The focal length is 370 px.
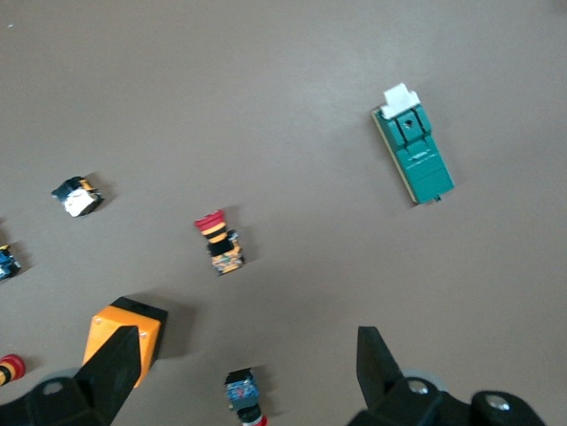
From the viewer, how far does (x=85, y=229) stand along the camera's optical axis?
48.7cm

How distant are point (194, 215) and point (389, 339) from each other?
301 mm

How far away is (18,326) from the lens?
20.31 inches

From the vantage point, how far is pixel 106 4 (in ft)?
1.453

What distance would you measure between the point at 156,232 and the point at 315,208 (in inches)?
8.25

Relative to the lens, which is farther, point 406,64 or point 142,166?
point 142,166

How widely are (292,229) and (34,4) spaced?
0.423 m

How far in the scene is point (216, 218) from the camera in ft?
1.465

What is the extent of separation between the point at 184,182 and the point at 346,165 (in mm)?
204

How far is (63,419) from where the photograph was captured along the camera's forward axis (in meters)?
0.086

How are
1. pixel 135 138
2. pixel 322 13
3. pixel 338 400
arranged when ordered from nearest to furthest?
pixel 322 13
pixel 135 138
pixel 338 400

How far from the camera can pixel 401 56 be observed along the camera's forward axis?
0.431 m

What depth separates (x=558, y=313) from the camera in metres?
0.461

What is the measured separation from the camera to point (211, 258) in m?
0.481

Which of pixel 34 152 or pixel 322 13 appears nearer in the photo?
pixel 322 13

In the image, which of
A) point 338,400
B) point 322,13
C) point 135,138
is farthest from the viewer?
point 338,400

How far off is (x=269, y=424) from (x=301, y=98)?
1.440 ft

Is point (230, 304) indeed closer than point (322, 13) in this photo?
No

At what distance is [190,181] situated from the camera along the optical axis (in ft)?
1.537

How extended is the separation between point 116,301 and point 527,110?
56.1cm

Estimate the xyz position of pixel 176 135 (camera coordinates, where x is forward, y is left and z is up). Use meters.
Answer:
(0.461, 0.135, 0.098)

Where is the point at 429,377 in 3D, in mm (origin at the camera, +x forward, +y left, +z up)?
(486, -192, -217)

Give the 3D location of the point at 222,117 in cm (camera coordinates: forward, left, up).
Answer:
(45.5, 7.5, 11.8)
